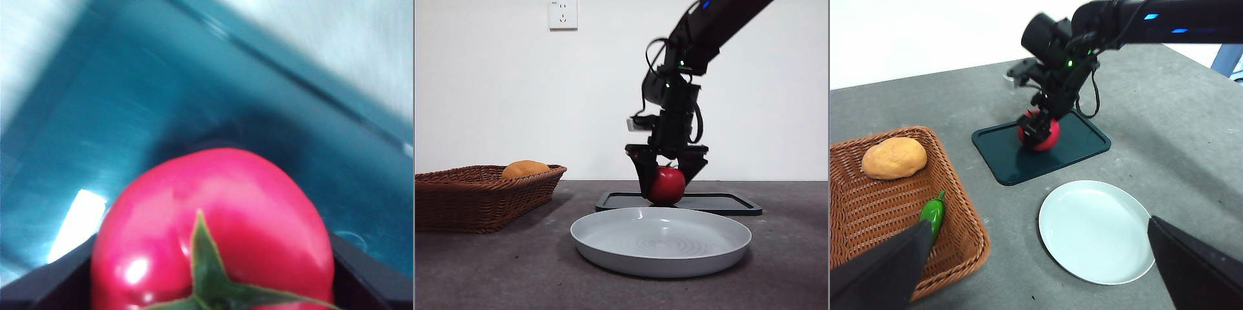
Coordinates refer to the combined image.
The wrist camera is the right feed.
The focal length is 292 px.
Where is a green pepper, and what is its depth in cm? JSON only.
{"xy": [932, 213], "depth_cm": 41.3}
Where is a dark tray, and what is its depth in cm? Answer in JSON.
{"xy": [1017, 164], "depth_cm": 55.8}
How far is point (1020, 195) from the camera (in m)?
0.509
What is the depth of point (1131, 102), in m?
0.779
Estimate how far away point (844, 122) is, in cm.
60.2
